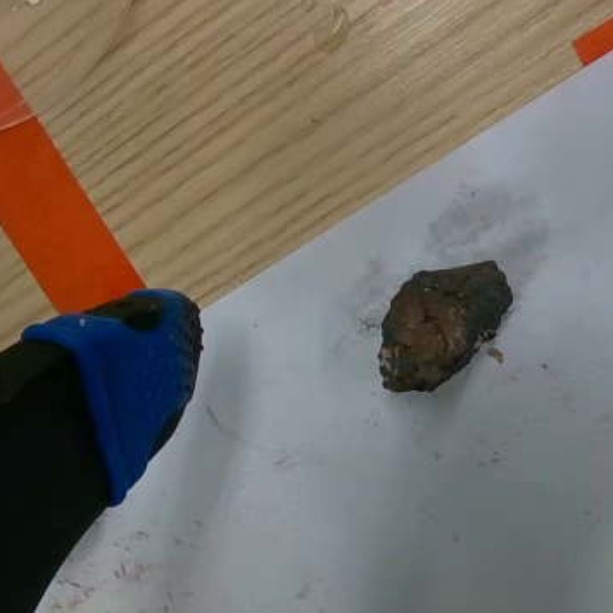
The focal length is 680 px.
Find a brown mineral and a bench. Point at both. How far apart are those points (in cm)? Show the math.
Brown mineral: at (444, 325), depth: about 11.6 cm
Bench: at (347, 45), depth: about 12.9 cm
Difference across the image: about 5.6 cm
Depth difference = 12.9 - 11.6 = 1.3 cm
Straight-line distance = sqrt(difference across the image^2 + depth difference^2) = sqrt(5.6^2 + 1.3^2) = 5.7 cm
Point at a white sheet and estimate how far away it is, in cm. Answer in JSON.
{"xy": [558, 577], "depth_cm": 14.1}
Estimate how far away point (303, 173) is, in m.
0.133
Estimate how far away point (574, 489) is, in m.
0.138
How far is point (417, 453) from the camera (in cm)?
13.9
